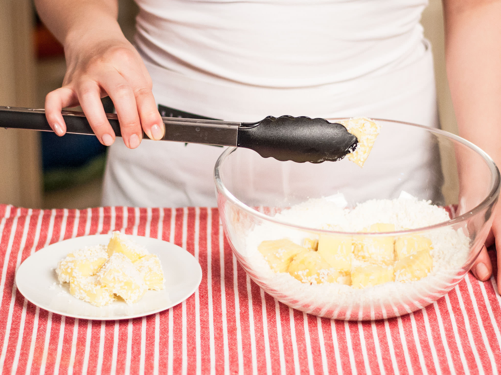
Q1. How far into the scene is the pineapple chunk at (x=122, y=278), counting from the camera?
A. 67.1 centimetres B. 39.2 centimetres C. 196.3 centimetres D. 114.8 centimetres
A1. A

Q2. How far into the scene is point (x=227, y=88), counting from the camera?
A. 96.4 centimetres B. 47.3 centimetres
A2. A

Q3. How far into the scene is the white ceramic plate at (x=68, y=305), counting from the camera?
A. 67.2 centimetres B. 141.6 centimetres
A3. A

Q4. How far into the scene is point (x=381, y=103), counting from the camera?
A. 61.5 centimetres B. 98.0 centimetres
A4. B

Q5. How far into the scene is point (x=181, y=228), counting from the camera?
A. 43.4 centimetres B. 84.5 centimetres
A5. B

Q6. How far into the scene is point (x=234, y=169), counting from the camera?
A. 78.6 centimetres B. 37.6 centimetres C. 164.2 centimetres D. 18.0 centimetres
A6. A

